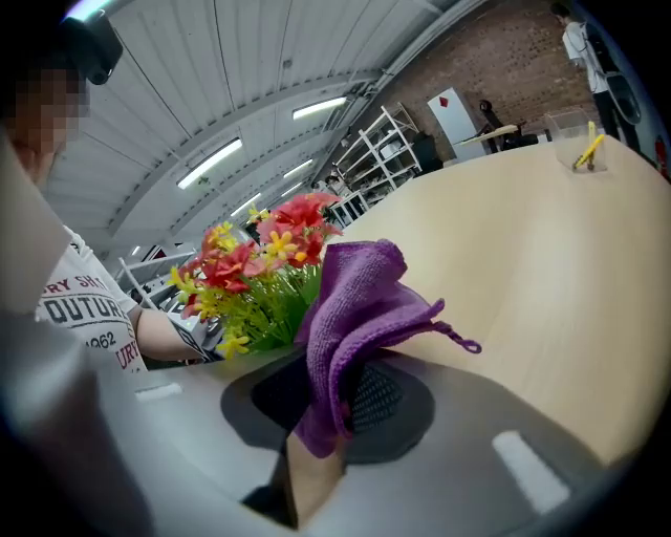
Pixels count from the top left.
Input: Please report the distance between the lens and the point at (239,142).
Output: 76.2 inches
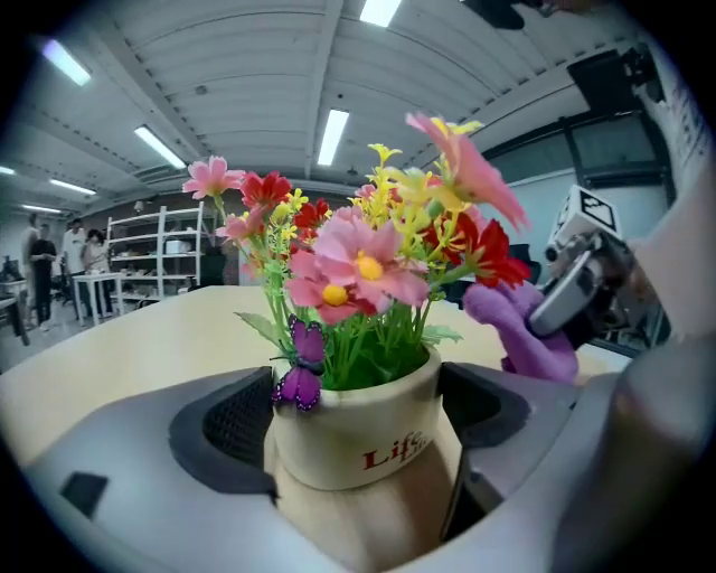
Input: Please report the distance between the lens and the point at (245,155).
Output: 94.8 inches
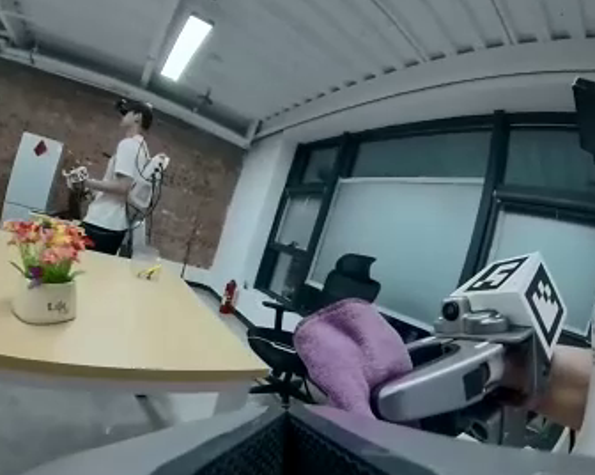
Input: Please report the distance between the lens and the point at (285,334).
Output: 72.6 inches
